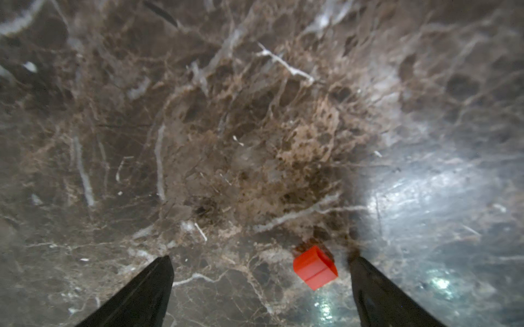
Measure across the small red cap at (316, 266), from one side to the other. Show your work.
True size ≈ 1.7 cm
Opposite edges: (303, 280), (327, 256)
Size in the image = √((327 − 303)² + (280 − 256)²) = 34 px
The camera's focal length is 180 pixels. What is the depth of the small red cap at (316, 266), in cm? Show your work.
Distance from the camera = focal length × true size ÷ size in the image = 180 × 1.7 ÷ 34 = 9.0 cm
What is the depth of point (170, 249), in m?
0.12
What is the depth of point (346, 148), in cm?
7.9
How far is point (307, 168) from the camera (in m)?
0.09
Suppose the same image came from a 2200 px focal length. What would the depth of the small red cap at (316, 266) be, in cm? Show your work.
Distance from the camera = focal length × true size ÷ size in the image = 2200 × 1.7 ÷ 34 = 110.0 cm
